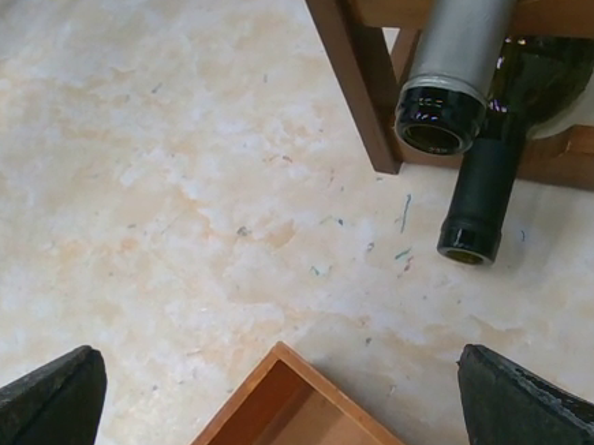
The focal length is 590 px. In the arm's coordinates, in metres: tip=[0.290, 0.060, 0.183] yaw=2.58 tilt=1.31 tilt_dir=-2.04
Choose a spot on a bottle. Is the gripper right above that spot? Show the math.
Bottle: at (545, 66)
Going straight down, the gripper lands at: (373, 438)
Offset right in the image ≈ 0.096 m
Offset up in the image ≈ 0.172 m
Image right, in the arm's axes = (cos(yaw), sin(yaw)) = (cos(2.58), sin(2.58)) = (-0.846, 0.533)
Image up, in the arm's axes = (-sin(yaw), cos(yaw)) = (-0.533, -0.846)
Move = offset right * image right + offset up * image up = 0.096 * (-0.846, 0.533) + 0.172 * (-0.533, -0.846) = (-0.173, -0.094) m
Target = tip + move = (0.290, 0.060) + (-0.173, -0.094) = (0.117, -0.034) m
Distance to move = sqrt((-0.173)^2 + (-0.094)^2) = 0.197 m
Lined up (within 0.02 m)? 0.197 >= 0.02, so no
